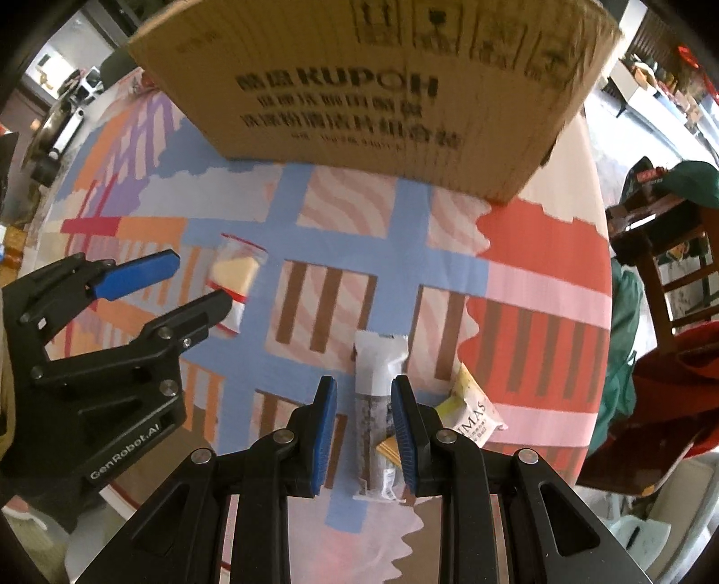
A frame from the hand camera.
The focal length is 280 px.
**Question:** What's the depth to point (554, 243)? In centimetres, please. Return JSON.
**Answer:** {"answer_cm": 15.6}

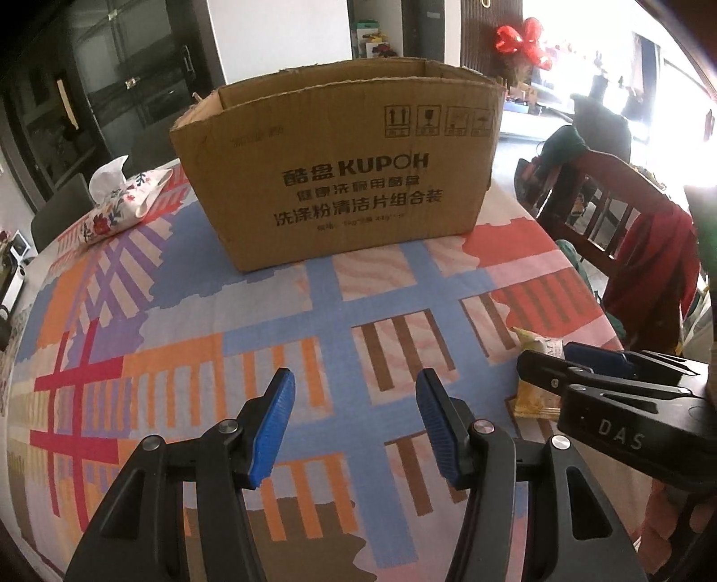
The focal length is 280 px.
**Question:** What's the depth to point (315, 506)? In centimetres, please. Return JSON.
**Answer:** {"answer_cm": 13.5}

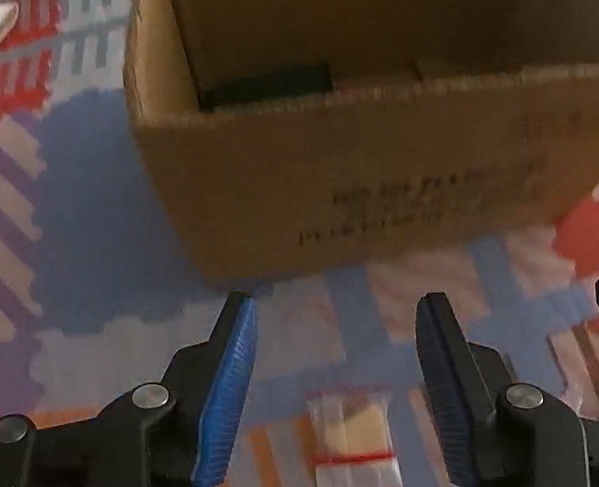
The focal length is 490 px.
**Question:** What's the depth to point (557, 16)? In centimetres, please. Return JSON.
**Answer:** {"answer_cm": 23.9}

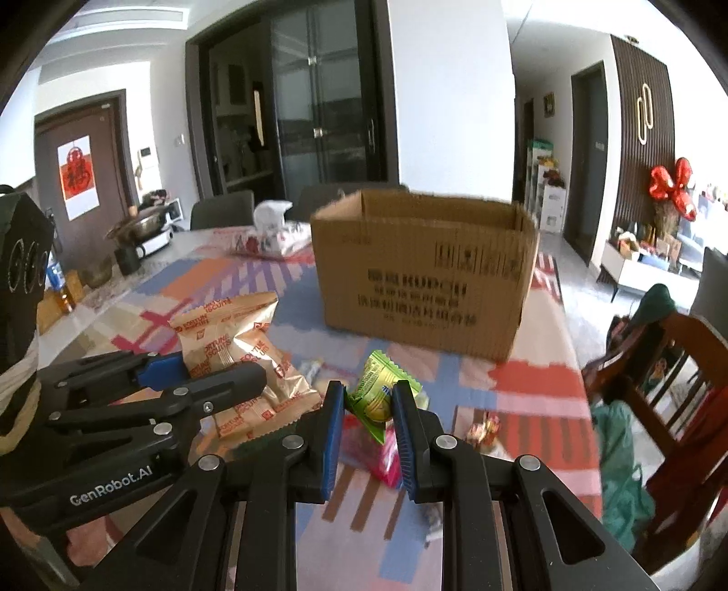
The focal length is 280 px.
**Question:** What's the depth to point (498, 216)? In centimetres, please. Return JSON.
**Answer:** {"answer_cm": 32.7}

